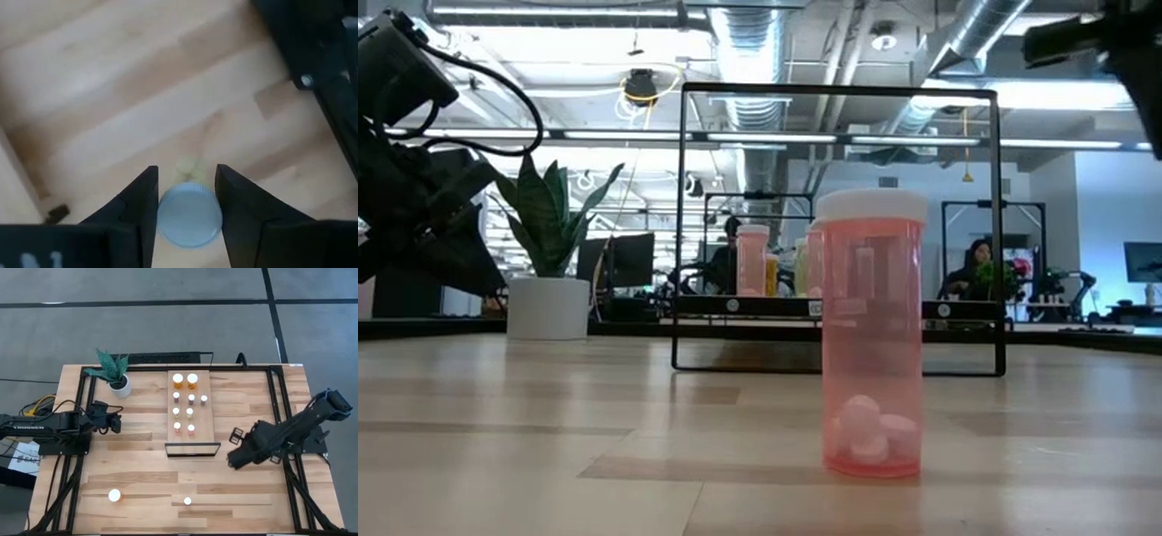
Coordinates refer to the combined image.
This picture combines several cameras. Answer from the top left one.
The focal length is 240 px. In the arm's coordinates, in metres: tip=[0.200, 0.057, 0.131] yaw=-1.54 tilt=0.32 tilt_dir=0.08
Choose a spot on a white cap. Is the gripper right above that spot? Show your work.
White cap: at (189, 216)
Going straight down, the gripper lands at: (183, 176)
Error right in the picture ≈ 0.001 m
Error up in the picture ≈ -0.011 m
Picture right, in the arm's axes = (cos(yaw), sin(yaw)) = (cos(-1.54), sin(-1.54)) = (0.031, -1.000)
Picture up, in the arm's axes = (-sin(yaw), cos(yaw)) = (1.000, 0.031)
Move = error right × picture right + error up × picture up = 0.001 × (0.031, -1.000) + (-0.011) × (1.000, 0.031) = (-0.011, -0.001) m
Goal = tip + move = (0.200, 0.057) + (-0.011, -0.001) = (0.189, 0.056) m
Distance to move = √((-0.011)² + (-0.001)²) = 0.011 m
Lined up (within 0.02 m)? 0.011 < 0.02, so yes
